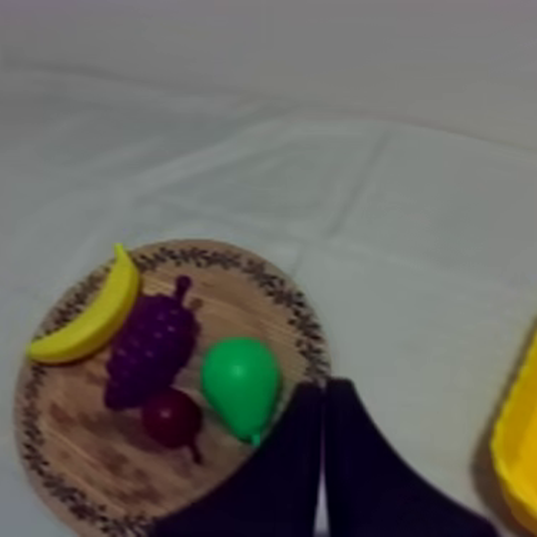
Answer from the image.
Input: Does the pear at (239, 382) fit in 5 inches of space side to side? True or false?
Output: true
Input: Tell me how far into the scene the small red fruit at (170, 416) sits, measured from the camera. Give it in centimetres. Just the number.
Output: 41
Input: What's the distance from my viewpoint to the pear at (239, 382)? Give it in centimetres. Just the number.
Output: 41
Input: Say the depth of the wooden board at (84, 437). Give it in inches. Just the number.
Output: 18
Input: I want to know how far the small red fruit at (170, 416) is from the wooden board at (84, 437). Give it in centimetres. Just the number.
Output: 11
